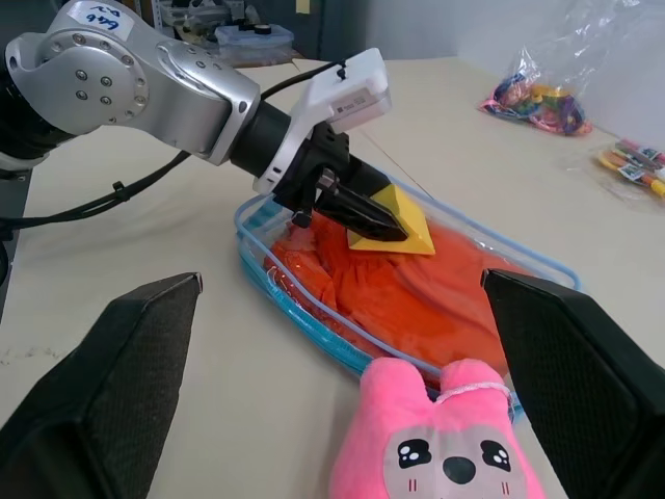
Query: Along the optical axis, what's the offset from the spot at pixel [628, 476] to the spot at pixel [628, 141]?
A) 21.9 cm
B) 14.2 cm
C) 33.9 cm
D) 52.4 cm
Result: D)
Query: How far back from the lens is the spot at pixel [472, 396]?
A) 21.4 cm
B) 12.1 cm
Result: A)
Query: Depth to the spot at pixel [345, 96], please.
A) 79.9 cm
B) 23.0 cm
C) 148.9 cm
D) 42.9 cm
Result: B)
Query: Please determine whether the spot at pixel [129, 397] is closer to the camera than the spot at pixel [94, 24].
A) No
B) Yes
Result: B)
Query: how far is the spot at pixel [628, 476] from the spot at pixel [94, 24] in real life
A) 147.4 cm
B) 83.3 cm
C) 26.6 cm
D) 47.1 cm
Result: C)
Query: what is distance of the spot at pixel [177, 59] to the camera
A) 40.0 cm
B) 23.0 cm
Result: B)
